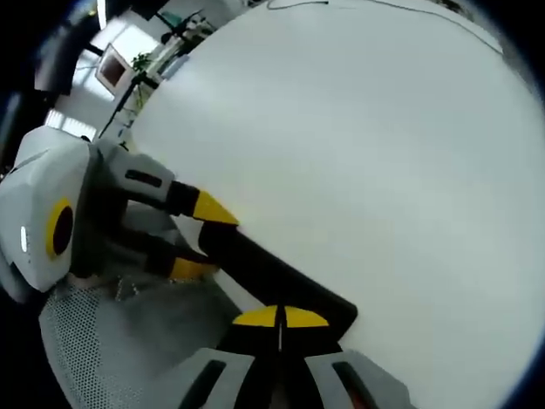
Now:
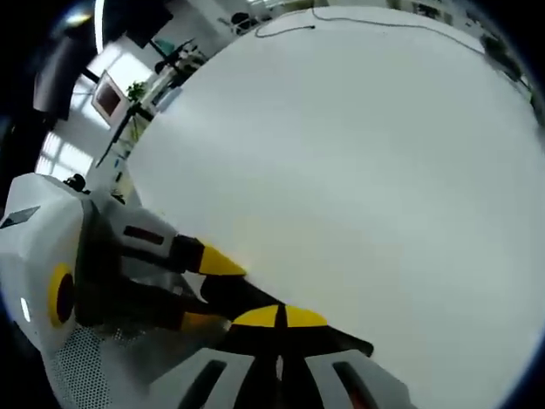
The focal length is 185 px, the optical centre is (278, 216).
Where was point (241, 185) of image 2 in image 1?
[242, 142]
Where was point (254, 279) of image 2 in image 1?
[246, 230]
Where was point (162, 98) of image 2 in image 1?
[168, 67]
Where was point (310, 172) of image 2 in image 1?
[310, 131]
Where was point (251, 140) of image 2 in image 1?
[255, 102]
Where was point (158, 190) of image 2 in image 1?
[161, 151]
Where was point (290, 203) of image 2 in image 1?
[288, 159]
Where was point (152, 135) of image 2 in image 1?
[157, 100]
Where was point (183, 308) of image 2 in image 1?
[174, 254]
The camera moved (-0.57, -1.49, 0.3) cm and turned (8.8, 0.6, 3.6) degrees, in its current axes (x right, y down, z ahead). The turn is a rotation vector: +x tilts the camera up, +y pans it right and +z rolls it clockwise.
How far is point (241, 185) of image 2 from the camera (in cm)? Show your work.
Same point in image 1: (242, 142)
Lens distortion: too large to triangulate
Depth by eye ~ 18.8 cm
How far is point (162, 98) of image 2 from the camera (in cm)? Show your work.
Same point in image 1: (168, 67)
Lens distortion: too large to triangulate
Depth by eye ~ 45.5 cm
